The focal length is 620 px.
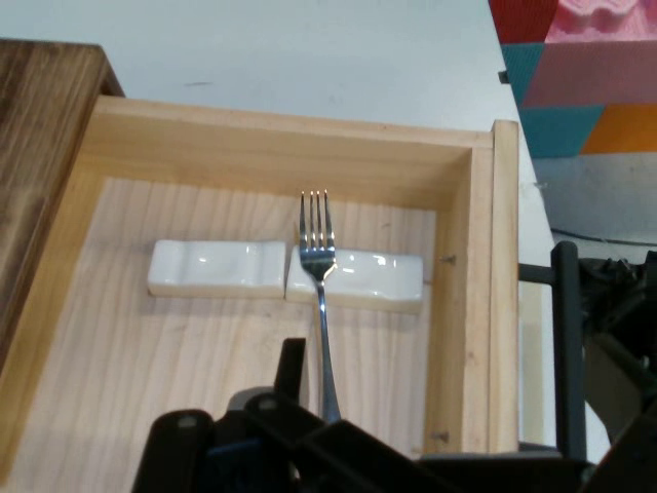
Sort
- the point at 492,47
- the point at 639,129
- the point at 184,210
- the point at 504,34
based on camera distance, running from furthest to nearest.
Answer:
the point at 639,129 → the point at 504,34 → the point at 492,47 → the point at 184,210

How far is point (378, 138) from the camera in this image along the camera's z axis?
45.0 centimetres

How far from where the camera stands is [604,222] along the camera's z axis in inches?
45.51

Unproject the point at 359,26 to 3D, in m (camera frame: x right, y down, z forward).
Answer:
(0.032, -0.228, 0.647)

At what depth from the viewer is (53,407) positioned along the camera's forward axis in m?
0.455

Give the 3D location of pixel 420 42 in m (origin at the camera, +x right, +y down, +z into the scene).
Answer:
(0.093, -0.207, 0.635)

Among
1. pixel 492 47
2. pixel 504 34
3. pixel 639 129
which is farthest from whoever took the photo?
pixel 639 129

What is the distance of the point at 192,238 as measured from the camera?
511 millimetres

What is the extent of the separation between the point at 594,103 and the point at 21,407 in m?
1.006

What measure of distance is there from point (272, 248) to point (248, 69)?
229mm

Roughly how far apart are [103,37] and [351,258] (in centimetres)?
37.8

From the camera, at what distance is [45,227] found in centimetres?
40.2

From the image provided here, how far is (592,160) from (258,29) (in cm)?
81.6

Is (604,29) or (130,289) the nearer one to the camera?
(130,289)

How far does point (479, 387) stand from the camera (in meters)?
0.367

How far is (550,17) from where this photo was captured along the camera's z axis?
0.939 metres

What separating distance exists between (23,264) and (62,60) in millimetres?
161

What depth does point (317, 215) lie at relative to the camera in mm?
476

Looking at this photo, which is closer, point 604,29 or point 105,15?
point 105,15

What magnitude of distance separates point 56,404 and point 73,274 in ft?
0.334

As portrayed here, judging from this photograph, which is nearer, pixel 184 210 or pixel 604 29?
pixel 184 210

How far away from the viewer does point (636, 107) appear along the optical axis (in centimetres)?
110.4

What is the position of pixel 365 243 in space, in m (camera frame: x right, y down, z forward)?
(0.030, -0.002, 0.505)
